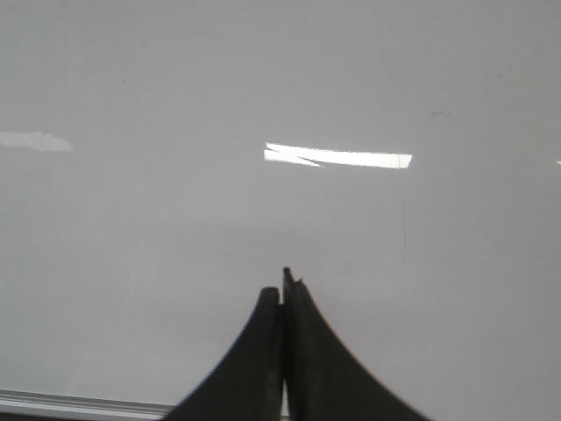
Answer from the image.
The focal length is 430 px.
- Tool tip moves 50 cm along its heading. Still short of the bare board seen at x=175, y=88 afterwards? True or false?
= false
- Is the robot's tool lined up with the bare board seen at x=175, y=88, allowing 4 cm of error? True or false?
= false
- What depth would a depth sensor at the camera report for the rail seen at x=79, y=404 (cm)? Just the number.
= 33.4
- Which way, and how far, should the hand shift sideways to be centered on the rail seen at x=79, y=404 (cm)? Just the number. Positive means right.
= -15.6
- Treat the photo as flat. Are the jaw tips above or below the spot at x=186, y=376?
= above
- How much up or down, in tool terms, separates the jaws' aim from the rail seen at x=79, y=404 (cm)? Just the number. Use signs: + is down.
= 19.3
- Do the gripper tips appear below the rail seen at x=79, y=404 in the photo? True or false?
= false
